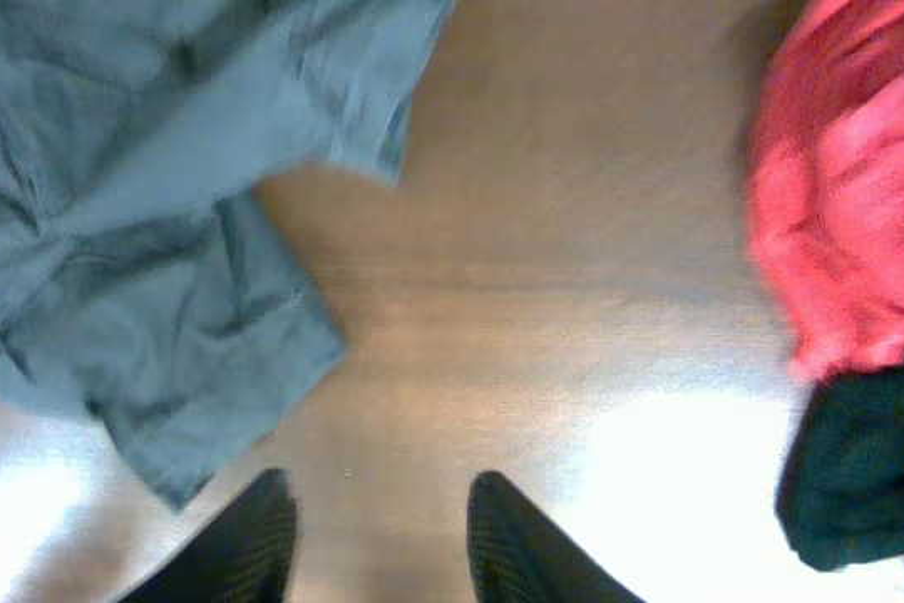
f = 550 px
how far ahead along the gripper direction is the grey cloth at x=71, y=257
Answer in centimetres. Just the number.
31.2

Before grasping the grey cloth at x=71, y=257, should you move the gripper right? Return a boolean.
false

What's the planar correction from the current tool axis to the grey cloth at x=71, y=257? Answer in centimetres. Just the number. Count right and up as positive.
-23.6, -6.9

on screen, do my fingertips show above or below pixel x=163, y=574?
above

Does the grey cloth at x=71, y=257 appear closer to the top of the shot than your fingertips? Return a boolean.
true

